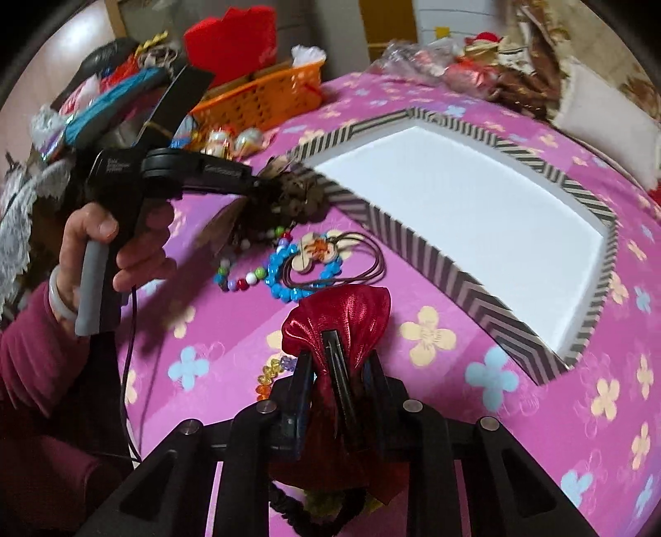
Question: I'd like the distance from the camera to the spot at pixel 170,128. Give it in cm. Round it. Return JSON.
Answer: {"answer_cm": 12}

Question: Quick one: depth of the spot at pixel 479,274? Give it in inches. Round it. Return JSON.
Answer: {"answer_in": 7}

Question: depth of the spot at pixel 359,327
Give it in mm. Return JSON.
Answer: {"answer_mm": 120}

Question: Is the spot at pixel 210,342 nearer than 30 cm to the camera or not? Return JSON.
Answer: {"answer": true}

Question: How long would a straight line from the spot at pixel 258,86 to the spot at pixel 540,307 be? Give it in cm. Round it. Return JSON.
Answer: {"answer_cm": 55}

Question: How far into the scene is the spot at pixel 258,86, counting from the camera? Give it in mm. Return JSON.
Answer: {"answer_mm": 356}

